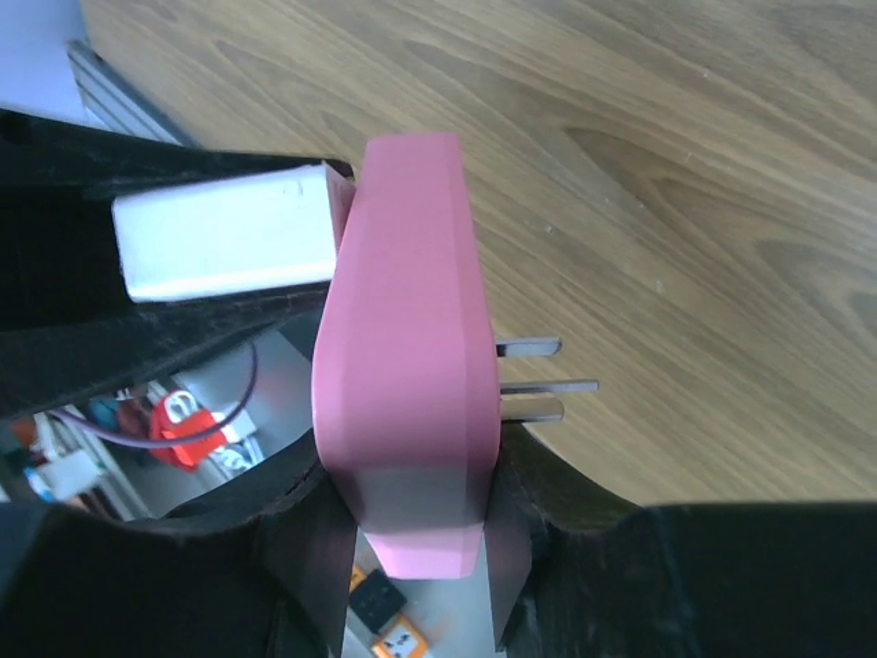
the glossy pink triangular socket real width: 31 mm
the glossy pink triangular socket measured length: 138 mm
